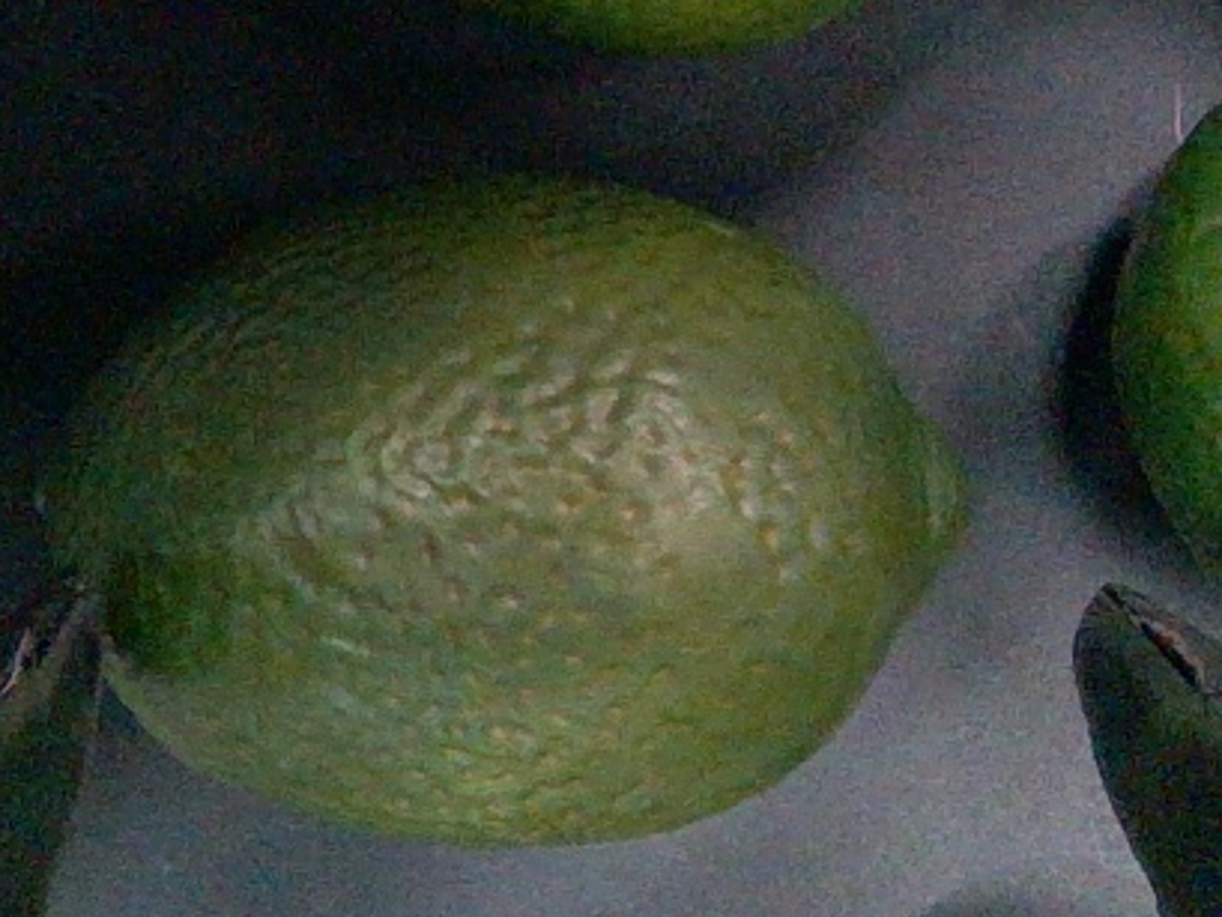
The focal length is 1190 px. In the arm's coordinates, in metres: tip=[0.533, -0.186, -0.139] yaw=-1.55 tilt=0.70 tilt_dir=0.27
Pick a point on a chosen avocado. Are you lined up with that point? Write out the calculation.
Chosen avocado: pixel (506, 503)
Spot straight below the gripper: (584, 620)
Error right in the picture ≈ -0.005 m
Error up in the picture ≈ 0.009 m
Picture right, in the arm's axes = (cos(yaw), sin(yaw)) = (cos(-1.55), sin(-1.55)) = (0.021, -1.000)
Picture up, in the arm's axes = (-sin(yaw), cos(yaw)) = (1.000, 0.021)
Move = error right × picture right + error up × picture up = -0.005 × (0.021, -1.000) + 0.009 × (1.000, 0.021) = (0.009, 0.005) m
New position = tip + move = (0.533, -0.186) + (0.009, 0.005) = (0.542, -0.181) m
Distance to move = √(0.009² + 0.005²) = 0.010 m
Lined up (within 0.02 m)? 0.010 < 0.02, so yes
